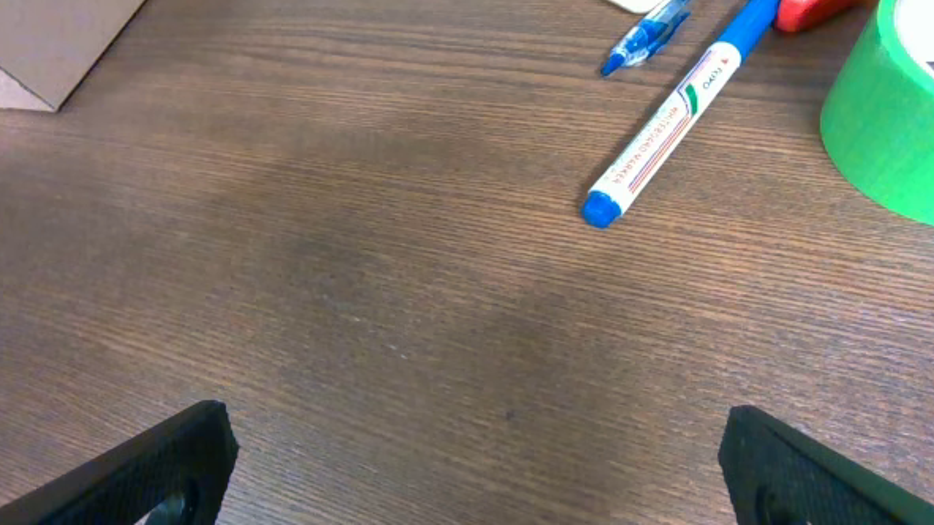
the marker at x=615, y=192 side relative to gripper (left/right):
Right
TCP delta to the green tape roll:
Right 0.14 meters, up 0.04 meters and forward 0.09 meters
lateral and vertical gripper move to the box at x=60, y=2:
Left 0.25 meters and up 0.07 meters
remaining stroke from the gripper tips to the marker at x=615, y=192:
0.11 meters
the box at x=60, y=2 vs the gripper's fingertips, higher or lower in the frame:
Higher
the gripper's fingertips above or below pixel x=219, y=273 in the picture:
Below
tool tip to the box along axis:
0.26 meters
